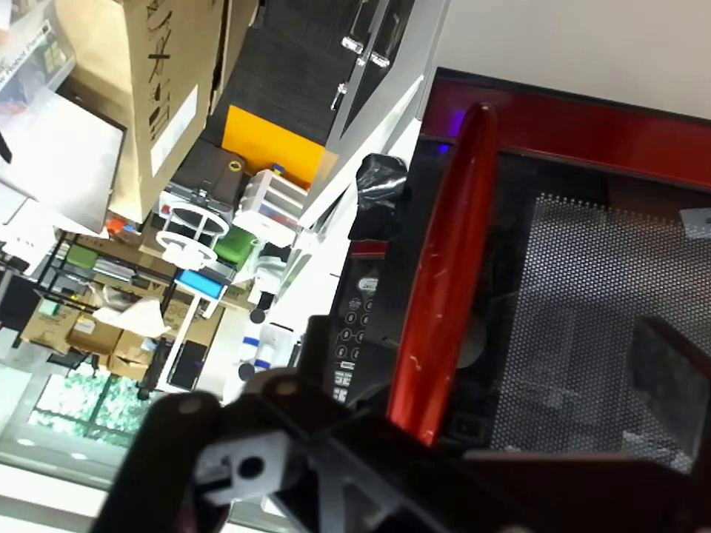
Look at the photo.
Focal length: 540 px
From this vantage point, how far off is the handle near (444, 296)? 9.2 in
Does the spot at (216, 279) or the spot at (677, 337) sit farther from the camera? the spot at (216, 279)
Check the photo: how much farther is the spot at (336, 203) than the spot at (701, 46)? 9.4 in
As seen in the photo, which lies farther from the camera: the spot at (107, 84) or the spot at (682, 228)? the spot at (107, 84)
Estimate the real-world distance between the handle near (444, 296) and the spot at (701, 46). 18.2 in
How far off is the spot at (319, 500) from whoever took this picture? 4.0 in
